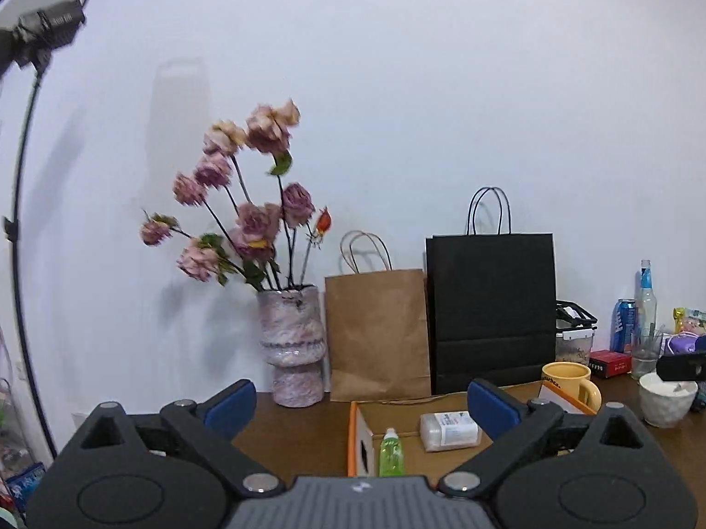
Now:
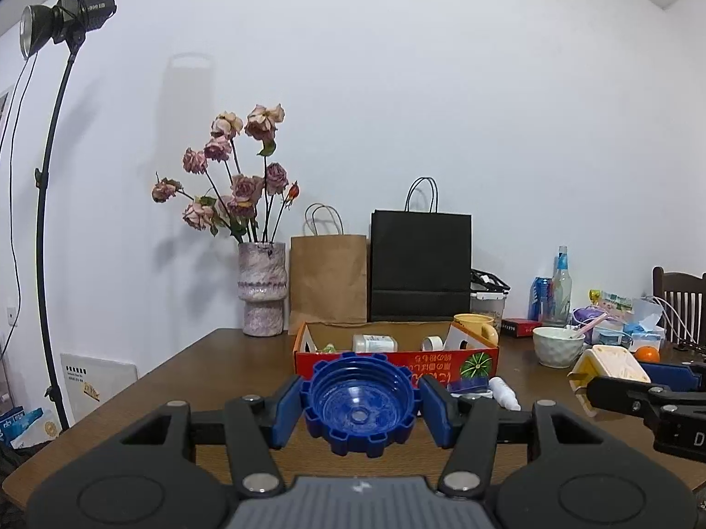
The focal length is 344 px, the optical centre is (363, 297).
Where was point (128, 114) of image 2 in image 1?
[116, 139]
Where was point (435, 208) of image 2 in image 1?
[507, 228]
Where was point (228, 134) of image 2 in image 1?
[227, 151]
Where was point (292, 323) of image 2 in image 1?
[335, 386]
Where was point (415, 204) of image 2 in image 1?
[478, 222]
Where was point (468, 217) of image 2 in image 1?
[549, 236]
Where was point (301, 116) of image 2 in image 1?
[322, 120]
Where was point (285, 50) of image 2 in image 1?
[293, 43]
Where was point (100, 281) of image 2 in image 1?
[103, 336]
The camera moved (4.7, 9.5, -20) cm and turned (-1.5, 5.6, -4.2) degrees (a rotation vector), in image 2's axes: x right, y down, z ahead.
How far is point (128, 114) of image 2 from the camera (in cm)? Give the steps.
In image 1: (116, 139)
Lens distortion: too large to triangulate
Estimated depth ~ 85.8 cm
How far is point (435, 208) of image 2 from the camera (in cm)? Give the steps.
In image 1: (507, 228)
Lens distortion: too large to triangulate
Estimated depth ~ 93.6 cm
